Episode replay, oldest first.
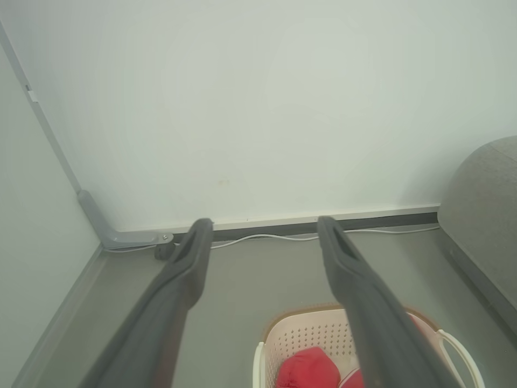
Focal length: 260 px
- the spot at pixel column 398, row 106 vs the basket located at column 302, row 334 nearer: The basket located at column 302, row 334
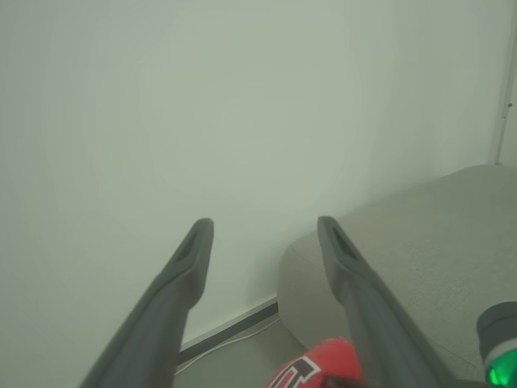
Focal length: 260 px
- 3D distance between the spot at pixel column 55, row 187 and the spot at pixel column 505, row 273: 34.0 inches
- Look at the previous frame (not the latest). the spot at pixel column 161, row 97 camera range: 25.1 inches
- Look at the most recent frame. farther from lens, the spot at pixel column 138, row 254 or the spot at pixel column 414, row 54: The spot at pixel column 414, row 54
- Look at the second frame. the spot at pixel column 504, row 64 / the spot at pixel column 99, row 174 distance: 70.4 inches
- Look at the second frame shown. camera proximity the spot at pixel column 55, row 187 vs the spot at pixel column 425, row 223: The spot at pixel column 55, row 187
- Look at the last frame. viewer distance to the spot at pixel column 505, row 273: 17.4 inches
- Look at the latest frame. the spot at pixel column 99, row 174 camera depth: 21.6 inches
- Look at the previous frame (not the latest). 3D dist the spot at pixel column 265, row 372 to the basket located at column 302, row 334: 4.5 inches
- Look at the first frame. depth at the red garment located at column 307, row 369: 17.6 inches
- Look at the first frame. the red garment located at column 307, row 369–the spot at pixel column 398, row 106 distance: 24.8 inches
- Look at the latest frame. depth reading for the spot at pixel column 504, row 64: 48.0 inches
